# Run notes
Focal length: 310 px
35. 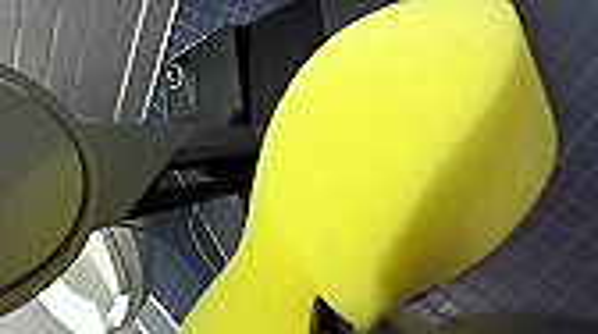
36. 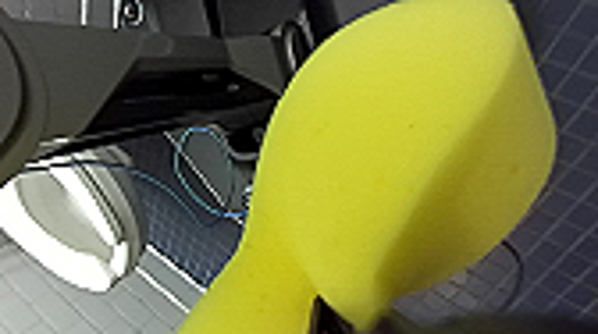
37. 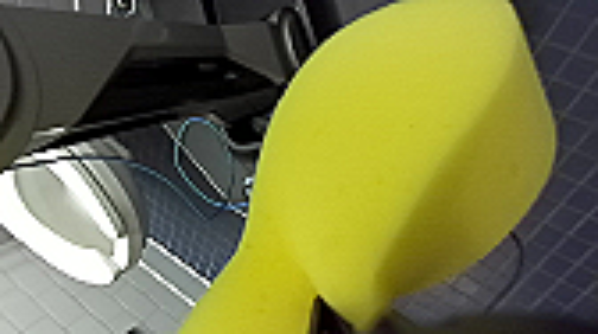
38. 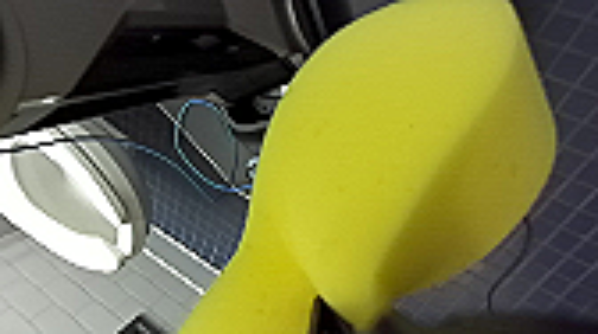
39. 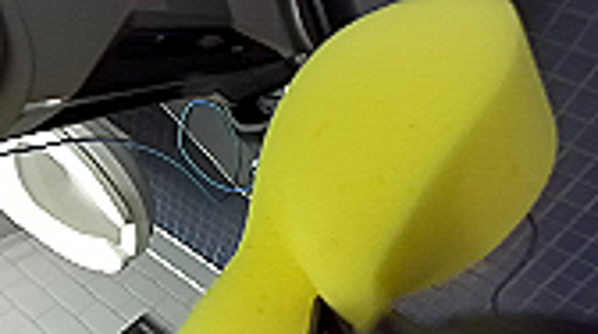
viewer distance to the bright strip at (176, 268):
1127 mm
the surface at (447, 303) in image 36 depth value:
736 mm
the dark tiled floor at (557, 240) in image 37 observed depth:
608 mm
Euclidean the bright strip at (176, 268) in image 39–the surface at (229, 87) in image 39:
889 mm
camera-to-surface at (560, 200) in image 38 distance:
593 mm
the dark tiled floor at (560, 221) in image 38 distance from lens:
606 mm
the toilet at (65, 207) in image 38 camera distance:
816 mm
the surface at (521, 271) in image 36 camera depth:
643 mm
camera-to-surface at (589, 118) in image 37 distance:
529 mm
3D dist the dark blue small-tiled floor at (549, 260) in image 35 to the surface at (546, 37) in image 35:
396 mm
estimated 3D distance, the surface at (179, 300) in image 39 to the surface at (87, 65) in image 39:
1048 mm
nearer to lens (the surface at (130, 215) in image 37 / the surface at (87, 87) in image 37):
the surface at (87, 87) in image 37
